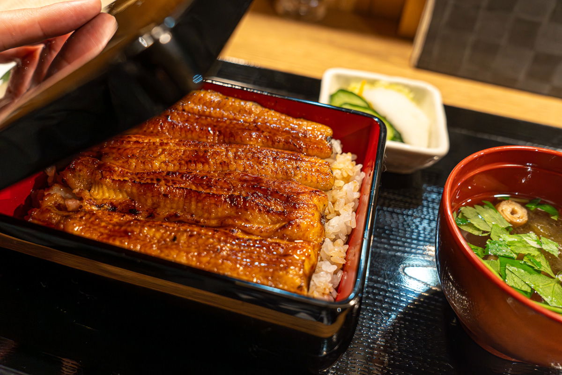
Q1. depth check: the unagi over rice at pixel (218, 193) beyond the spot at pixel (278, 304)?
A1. yes

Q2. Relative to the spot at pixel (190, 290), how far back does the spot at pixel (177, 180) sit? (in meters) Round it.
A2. The gap is 0.04 metres.

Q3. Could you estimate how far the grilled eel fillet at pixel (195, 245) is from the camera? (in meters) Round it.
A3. Roughly 0.23 metres from the viewpoint.

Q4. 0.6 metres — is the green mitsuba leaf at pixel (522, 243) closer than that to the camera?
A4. yes

